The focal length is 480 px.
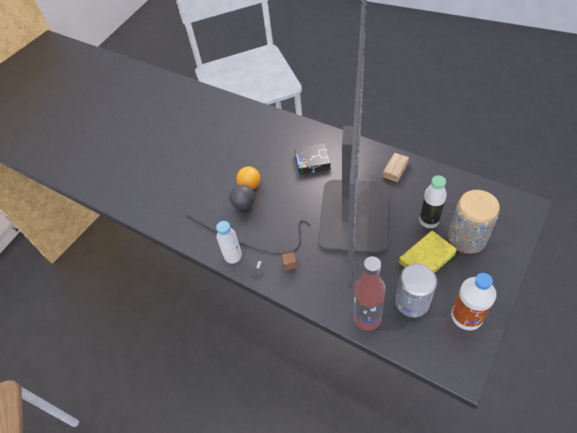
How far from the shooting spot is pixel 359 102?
82.5cm

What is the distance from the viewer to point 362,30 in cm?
94.8

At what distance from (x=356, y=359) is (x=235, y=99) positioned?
1.126m

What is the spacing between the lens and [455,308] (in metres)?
1.013

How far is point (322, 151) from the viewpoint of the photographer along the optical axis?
1337 mm

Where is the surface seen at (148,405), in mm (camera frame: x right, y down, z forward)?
(-557, 748, 1919)

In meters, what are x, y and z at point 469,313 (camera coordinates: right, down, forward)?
(0.364, 0.195, 0.971)

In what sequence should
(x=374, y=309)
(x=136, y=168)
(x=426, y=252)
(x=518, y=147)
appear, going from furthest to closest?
(x=518, y=147) → (x=136, y=168) → (x=426, y=252) → (x=374, y=309)

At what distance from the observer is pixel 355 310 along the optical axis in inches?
39.91

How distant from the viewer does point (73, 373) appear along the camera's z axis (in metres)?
2.025

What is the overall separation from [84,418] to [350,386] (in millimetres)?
1060

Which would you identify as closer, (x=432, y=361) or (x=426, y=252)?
(x=432, y=361)

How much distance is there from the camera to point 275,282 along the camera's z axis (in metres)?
1.137

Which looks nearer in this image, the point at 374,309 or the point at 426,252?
the point at 374,309

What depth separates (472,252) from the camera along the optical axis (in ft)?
3.699

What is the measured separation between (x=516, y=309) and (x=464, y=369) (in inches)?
47.12

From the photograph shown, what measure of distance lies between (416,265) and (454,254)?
0.567 ft
